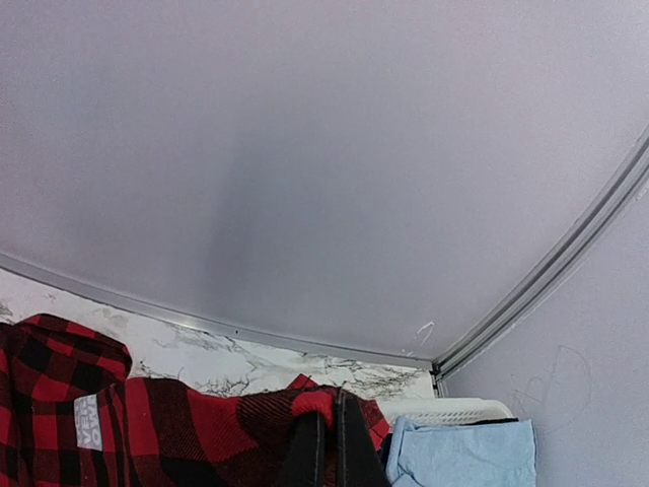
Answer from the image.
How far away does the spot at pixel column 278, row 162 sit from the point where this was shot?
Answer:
34.2 centimeters
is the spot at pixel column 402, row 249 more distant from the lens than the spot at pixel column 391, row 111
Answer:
yes
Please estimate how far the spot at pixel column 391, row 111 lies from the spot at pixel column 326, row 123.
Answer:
6.4 centimeters
